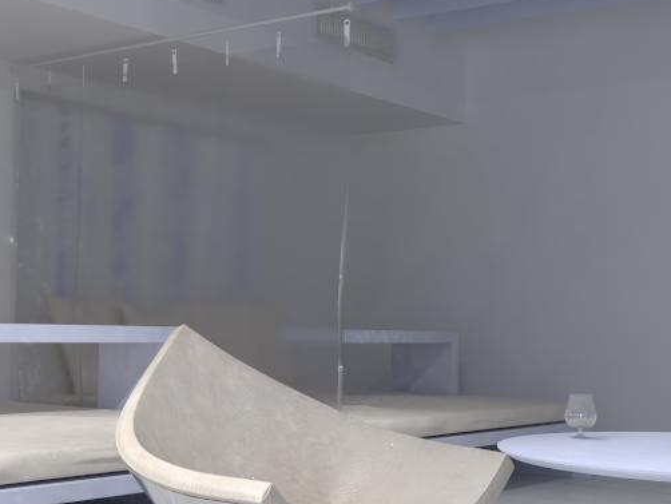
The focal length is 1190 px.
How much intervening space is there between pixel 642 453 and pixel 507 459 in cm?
62

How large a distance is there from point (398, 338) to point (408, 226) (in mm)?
1370

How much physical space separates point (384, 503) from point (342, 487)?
13cm

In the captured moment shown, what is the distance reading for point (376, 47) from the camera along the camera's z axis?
640 cm

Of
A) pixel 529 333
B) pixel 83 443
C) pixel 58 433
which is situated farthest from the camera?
pixel 529 333

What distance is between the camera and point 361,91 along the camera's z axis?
6.32 meters

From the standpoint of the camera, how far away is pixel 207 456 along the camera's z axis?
9.04ft

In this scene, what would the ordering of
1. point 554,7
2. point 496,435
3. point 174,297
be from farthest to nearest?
point 554,7
point 496,435
point 174,297

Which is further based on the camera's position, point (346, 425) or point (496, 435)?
point (496, 435)

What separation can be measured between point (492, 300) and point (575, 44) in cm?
153

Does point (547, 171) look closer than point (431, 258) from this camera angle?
Yes

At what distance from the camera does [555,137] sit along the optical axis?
680 centimetres

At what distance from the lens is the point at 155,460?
93.0 inches

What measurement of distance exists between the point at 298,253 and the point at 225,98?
0.76m

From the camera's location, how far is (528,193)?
688 centimetres

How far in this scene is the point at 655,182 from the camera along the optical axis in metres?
6.42

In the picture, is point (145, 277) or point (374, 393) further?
point (374, 393)

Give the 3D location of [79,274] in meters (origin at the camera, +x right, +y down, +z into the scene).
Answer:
(-1.15, 0.10, 5.34)

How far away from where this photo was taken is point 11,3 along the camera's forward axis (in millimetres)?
4677

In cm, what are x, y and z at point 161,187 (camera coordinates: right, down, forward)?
(-74, -27, 506)

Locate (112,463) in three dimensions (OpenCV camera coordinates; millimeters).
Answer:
(-664, 631, 3518)

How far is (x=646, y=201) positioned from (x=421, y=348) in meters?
1.47

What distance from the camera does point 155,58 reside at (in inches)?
220
